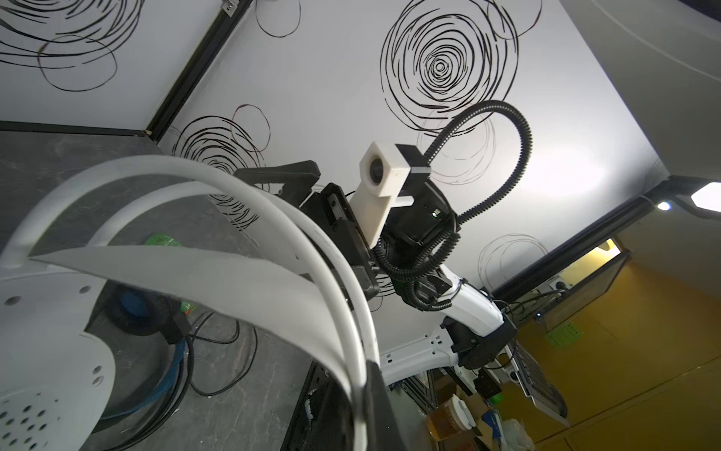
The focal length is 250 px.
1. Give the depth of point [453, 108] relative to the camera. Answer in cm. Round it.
64 cm
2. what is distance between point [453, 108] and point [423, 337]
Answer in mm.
520 mm
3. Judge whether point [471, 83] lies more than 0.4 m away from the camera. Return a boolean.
true
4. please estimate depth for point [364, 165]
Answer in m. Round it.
0.20 m
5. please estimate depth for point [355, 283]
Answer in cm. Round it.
10 cm
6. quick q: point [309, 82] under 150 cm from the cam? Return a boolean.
true
